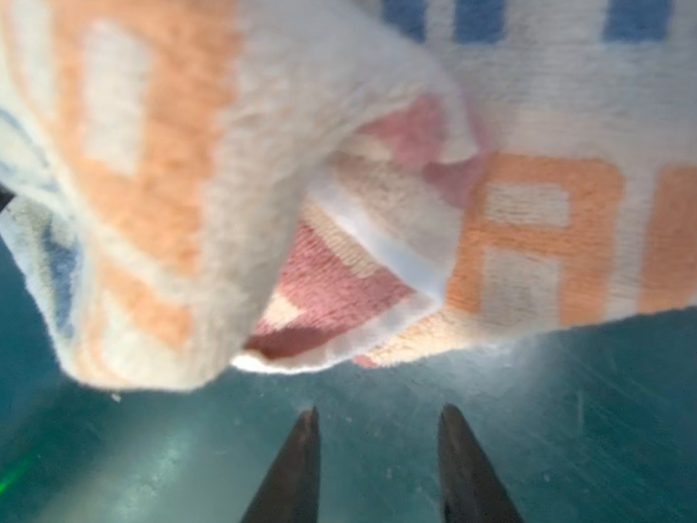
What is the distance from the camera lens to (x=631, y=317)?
98 mm

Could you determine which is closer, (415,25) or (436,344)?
(415,25)

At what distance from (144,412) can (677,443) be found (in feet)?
0.691

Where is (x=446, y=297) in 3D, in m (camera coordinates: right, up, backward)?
(0.025, -0.008, -0.103)

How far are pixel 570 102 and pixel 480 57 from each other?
1.9cm

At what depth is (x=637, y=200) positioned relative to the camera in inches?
3.02

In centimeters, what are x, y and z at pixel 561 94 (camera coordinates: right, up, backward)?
(4.1, 3.0, -7.2)

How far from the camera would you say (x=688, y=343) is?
0.097m

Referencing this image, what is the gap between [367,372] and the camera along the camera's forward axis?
0.140m

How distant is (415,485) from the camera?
0.160 metres

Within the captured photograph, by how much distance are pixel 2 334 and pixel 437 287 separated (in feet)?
0.774

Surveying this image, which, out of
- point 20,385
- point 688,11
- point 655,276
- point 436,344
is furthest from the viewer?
point 20,385

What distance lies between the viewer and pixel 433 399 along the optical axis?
13.6cm

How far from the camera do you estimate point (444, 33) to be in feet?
0.242

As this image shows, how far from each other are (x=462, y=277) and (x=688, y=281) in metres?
0.047

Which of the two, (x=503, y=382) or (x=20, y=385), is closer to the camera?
(x=503, y=382)

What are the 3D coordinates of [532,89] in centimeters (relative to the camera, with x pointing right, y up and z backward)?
(3.6, 3.2, -7.3)

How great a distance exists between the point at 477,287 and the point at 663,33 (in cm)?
6.1

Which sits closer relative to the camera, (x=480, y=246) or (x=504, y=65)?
(x=504, y=65)

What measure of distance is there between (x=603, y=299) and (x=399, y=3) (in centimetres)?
7.6

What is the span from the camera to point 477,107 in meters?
0.079

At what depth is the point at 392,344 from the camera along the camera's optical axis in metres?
0.116

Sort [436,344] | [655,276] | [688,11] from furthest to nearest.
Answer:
1. [436,344]
2. [655,276]
3. [688,11]
